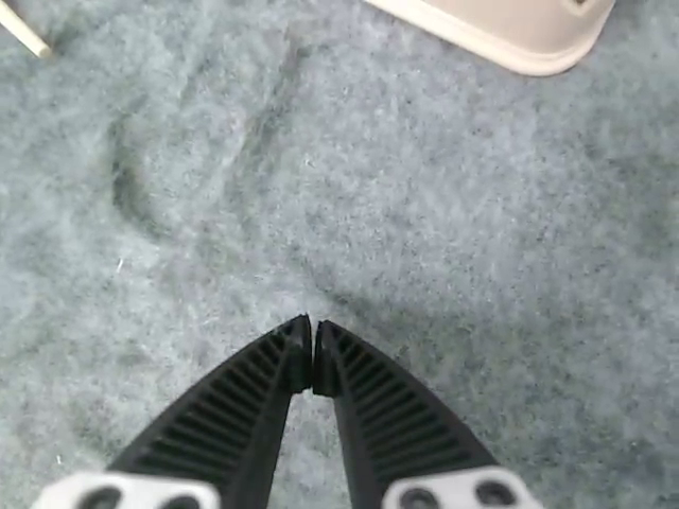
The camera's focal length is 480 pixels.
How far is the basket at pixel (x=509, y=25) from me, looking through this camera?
13.5 cm or so.
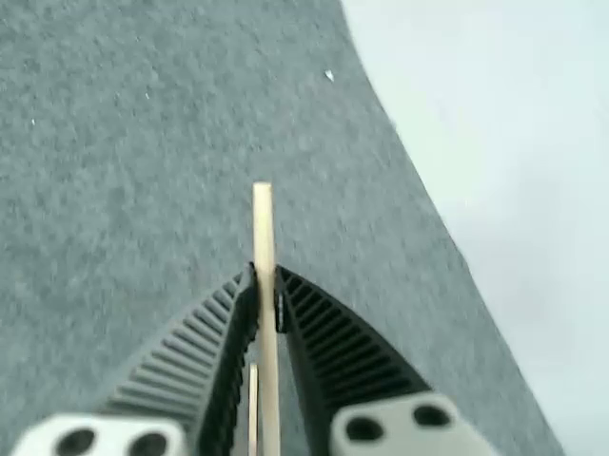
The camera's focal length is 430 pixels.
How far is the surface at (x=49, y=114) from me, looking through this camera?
27.4 cm or so.
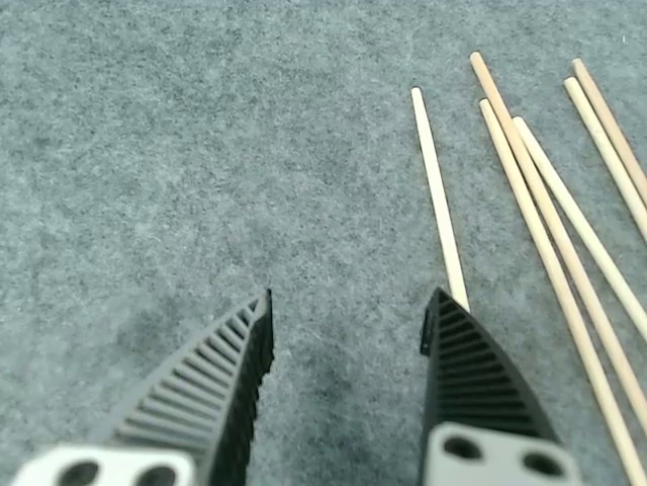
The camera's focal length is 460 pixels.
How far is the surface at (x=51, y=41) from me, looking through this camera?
19.4 cm or so.
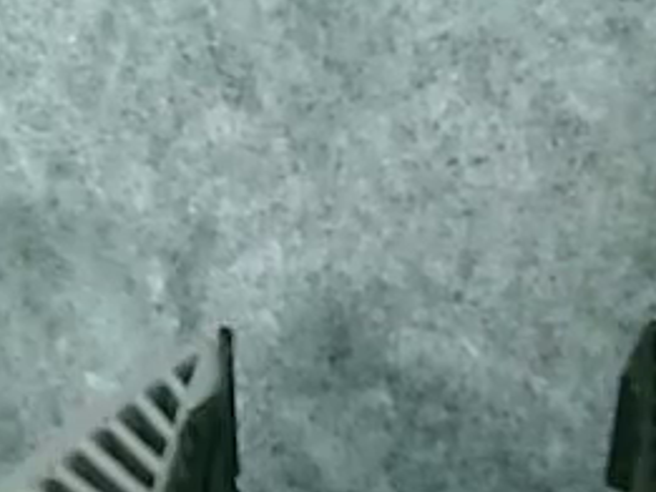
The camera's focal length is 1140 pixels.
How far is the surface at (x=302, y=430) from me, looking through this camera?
13.4 cm or so.
